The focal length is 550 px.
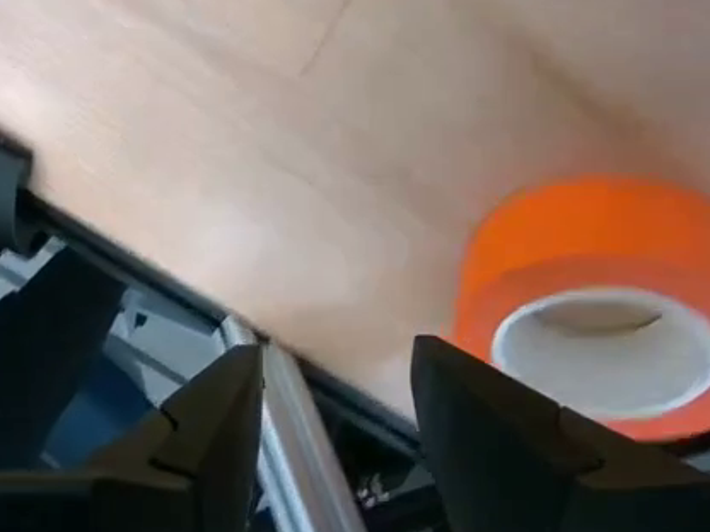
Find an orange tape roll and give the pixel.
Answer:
(613,295)

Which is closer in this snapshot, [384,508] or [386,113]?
[386,113]

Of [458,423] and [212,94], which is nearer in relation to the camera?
[458,423]

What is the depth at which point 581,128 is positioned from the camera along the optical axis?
125 mm

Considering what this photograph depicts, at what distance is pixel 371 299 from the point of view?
184 millimetres

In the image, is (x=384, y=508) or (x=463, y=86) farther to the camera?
(x=384, y=508)

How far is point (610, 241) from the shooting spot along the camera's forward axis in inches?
4.56

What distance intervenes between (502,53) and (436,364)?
0.07 metres

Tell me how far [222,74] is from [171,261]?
0.278 feet

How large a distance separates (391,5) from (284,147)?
4.7 cm

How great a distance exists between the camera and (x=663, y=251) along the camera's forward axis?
11.4 centimetres

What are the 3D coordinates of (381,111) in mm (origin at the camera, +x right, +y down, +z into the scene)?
(6, -36, 132)

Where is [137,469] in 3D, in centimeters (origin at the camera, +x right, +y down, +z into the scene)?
(-2.3, 2.1, 5.5)

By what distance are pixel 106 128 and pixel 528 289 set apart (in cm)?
12.3

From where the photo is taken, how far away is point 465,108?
0.13 metres

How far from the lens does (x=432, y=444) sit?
9.6 centimetres

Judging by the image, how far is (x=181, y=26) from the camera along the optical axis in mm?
127

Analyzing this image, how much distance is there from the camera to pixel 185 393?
0.247 ft
